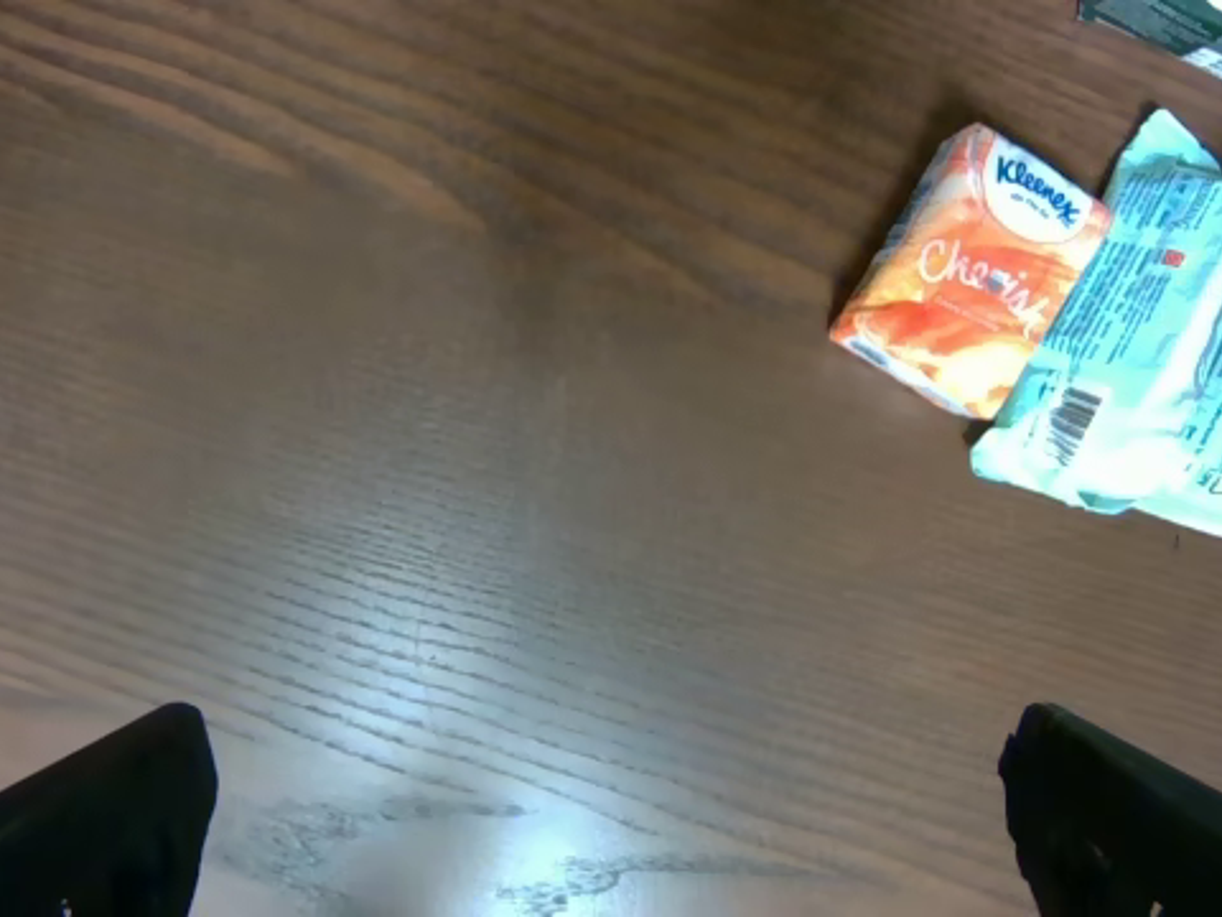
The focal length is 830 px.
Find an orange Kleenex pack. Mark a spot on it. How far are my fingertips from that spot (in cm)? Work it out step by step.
Where the fingertips would meet: pixel (591, 753), depth ≈ 9.5 cm
Orange Kleenex pack: pixel (971, 271), depth ≈ 24.1 cm
Forward = object depth − fingertip depth = 24.1 − 9.5 = 14.6 cm
Right of the fingertips ≈ 11.0 cm
Down from the fingertips ≈ -8.9 cm
Total distance = √(forward² + right² + down²) = √(14.6² + 11.0² + (-8.9)²) = 20.3 cm
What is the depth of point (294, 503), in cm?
26.3
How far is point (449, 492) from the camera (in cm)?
26.6
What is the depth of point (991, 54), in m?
0.27
